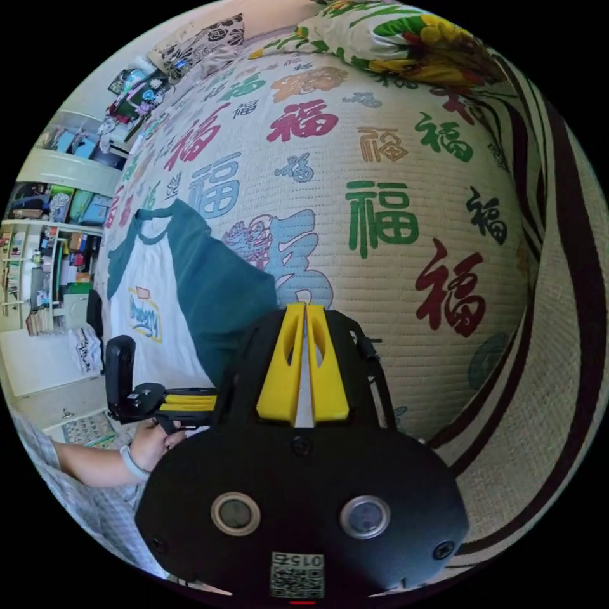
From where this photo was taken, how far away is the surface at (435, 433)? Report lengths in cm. 18.0 centimetres
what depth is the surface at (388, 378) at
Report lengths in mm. 187 millimetres
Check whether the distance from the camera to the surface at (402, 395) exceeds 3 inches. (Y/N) Y
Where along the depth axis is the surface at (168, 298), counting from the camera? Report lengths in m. 0.267 metres
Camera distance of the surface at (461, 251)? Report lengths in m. 0.163 metres
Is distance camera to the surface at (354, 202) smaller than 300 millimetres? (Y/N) Y
